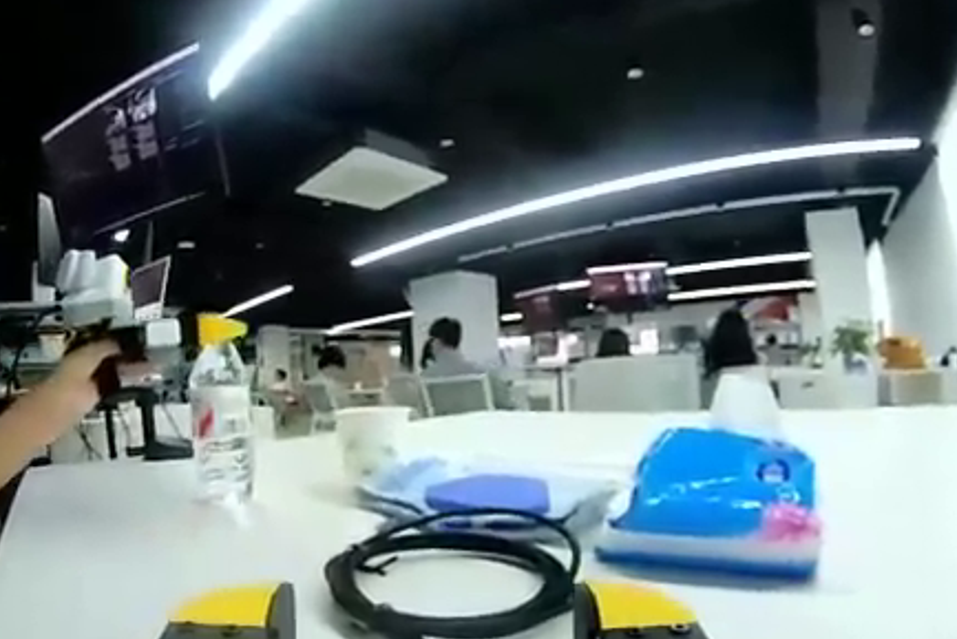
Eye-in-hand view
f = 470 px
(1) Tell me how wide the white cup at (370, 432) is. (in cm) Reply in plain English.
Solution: Close to 5.5 centimeters.
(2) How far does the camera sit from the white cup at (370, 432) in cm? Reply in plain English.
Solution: Roughly 43.4 centimeters from the viewpoint.
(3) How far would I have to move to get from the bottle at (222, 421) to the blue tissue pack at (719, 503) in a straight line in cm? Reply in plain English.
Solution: My estimate is 41.1 centimeters.
